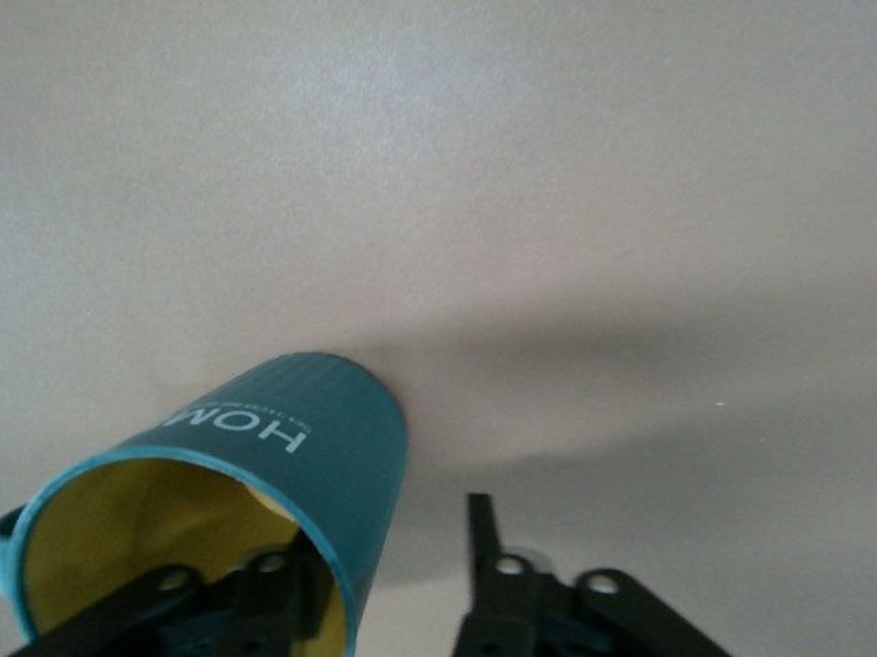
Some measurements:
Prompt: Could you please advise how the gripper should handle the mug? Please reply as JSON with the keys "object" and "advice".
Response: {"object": "mug", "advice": "Close the jaws gently on the wall of the mug, with one finger inside and one outside, then lift slowly so it doesn't slip or get chipped."}

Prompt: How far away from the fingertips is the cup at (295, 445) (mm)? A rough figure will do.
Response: 50 mm

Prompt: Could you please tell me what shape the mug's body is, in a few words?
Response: A hollow cylinder

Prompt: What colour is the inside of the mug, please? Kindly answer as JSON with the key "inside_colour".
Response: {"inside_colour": "yellow"}

